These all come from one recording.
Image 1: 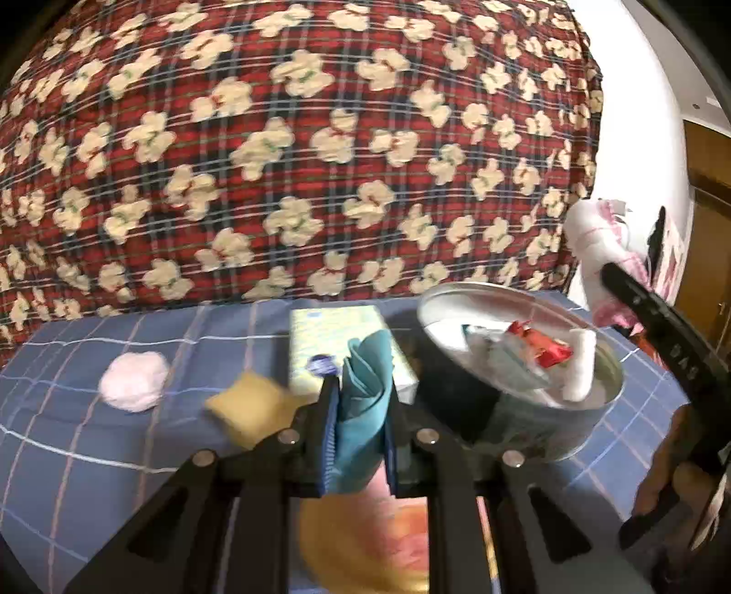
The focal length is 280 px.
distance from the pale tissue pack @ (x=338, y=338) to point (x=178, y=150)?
Roughly 301 millimetres in a straight line.
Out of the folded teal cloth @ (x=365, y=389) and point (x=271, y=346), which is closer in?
Closer: the folded teal cloth @ (x=365, y=389)
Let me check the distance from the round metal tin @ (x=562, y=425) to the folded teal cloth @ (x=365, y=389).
Around 173 millimetres.
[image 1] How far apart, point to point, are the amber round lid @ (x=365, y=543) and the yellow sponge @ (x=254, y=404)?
Just about 108 millimetres.
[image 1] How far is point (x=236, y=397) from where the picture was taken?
Estimated at 166 millimetres.
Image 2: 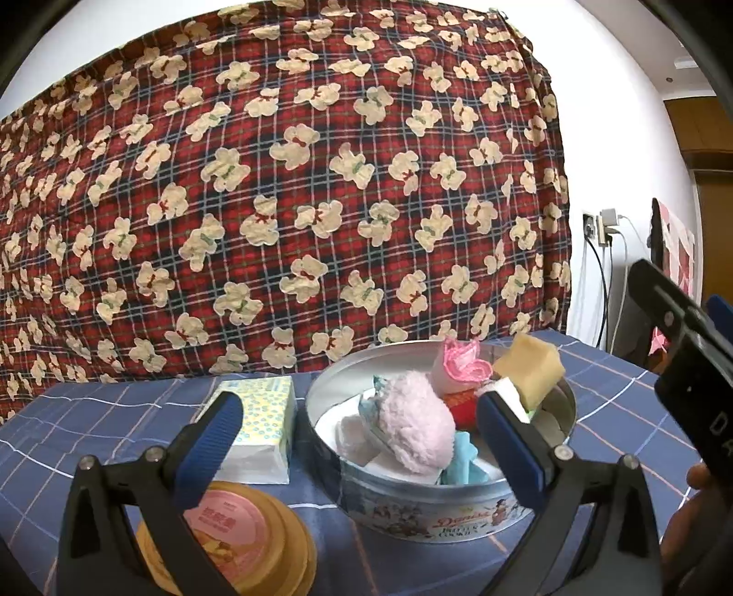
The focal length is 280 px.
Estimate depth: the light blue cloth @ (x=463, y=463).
It's roughly 182 millimetres from the lens.
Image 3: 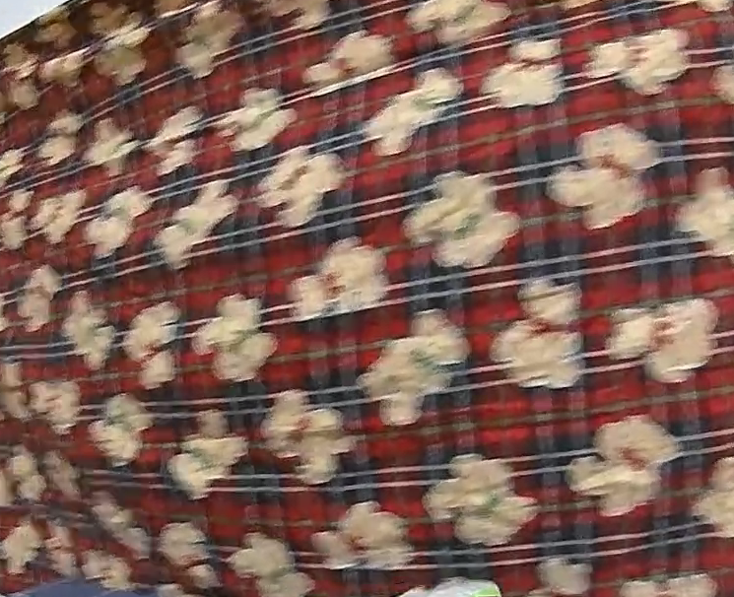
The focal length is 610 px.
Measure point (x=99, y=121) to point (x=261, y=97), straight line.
The distance is about 223 millimetres.
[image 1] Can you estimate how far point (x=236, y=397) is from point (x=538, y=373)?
It comes to 228 millimetres.
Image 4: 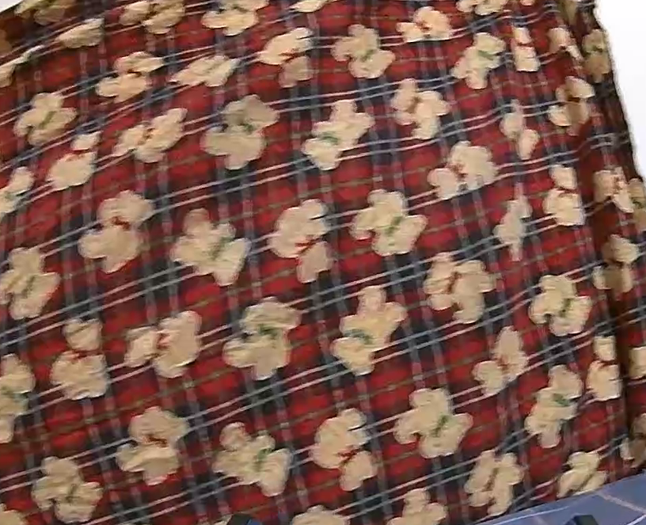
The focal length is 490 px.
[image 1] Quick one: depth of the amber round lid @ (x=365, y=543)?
The amber round lid @ (x=365, y=543) sits about 92 millimetres away.
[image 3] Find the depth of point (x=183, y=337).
525 millimetres or so.
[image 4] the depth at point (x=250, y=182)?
Roughly 493 millimetres.
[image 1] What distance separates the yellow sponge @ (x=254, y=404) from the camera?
I'd say 162 millimetres.
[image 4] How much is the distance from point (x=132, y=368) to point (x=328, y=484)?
It's about 225 millimetres.
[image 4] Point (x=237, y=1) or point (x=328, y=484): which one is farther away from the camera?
Point (x=237, y=1) is further away.
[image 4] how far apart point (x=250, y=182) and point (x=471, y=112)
Close to 262 millimetres.
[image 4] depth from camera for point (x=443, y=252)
Estimated at 501 millimetres.
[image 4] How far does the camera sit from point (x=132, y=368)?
Looks like 436 millimetres.
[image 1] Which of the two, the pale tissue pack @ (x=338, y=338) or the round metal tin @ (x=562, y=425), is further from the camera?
Looks like the pale tissue pack.
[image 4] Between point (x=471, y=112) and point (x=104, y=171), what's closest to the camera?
Point (x=104, y=171) sits closer.
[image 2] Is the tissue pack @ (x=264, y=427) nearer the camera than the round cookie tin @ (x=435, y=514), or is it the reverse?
The round cookie tin is in front.
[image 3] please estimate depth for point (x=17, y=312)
I'd estimate 634 millimetres.
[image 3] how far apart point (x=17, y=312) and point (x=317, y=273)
Roughly 402 millimetres.
